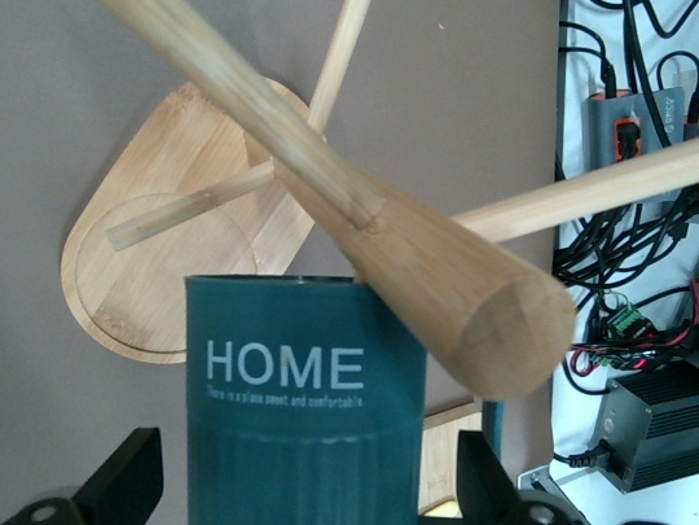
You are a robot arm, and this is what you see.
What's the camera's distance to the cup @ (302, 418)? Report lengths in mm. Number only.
128
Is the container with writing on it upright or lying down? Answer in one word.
Upright
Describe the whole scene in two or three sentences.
A teal container labelled HOME stands in front of the camera on a grey-brown surface, with wooden utensils above it and a rounded wooden board behind. Two black gripper fingers show at the bottom edge. On the right, a white surface holds a tangle of black cables and grey electrical boxes.
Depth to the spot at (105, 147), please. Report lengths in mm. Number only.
315
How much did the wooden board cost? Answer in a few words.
Can't tell from the photo.
